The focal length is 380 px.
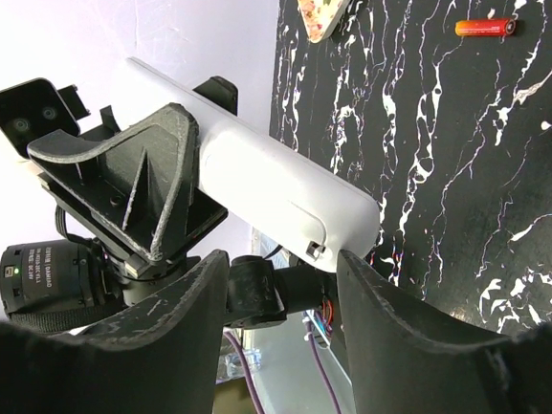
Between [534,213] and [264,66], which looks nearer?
[534,213]

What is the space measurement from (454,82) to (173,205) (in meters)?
0.243

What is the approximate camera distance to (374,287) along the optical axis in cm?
10.1

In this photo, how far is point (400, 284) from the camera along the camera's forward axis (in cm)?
37.5

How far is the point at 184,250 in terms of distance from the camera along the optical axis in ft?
0.681

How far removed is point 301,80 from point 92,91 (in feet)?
1.067

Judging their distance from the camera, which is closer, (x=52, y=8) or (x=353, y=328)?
(x=353, y=328)

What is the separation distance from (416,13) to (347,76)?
11.8 centimetres

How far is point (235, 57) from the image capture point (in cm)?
63.1

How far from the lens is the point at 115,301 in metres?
0.285

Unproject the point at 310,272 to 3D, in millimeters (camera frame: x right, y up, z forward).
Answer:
(47, -89, 505)

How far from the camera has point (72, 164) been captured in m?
0.207

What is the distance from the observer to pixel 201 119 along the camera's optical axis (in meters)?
0.159

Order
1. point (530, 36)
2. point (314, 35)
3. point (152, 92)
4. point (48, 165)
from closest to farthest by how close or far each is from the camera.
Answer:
point (152, 92)
point (48, 165)
point (530, 36)
point (314, 35)

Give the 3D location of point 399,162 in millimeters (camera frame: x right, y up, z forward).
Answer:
(120, 44, 360)

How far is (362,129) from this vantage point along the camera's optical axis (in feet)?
1.355

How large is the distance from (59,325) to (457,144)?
1.069 ft

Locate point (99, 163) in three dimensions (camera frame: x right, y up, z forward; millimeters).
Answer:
(-93, 23, 200)

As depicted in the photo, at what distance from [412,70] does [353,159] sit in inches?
4.99

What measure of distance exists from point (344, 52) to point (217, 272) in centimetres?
38.0

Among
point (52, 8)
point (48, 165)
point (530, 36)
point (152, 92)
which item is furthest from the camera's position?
point (52, 8)

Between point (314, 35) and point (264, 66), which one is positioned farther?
point (264, 66)

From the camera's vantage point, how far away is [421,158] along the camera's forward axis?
33.2cm
